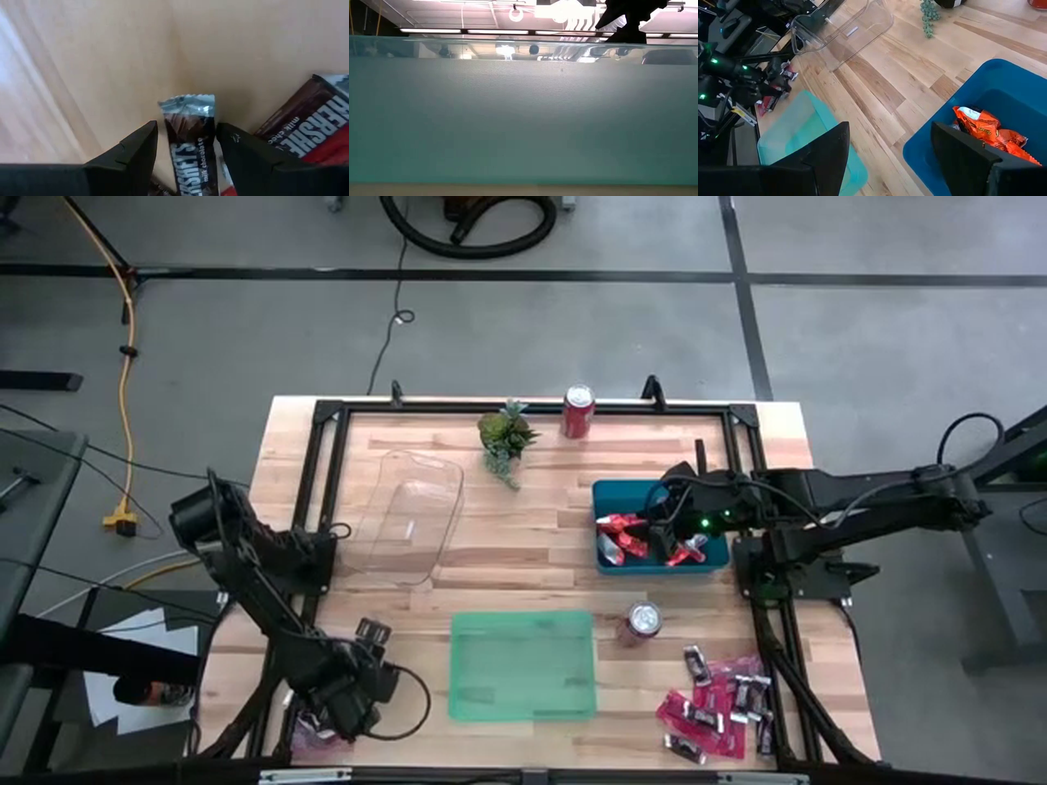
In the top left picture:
> How far left or right of the fingertips is the dark chocolate bar near (190, 142)?
2mm left
> Estimate the distance between the camera and the dark chocolate bar near (190, 142).
97mm
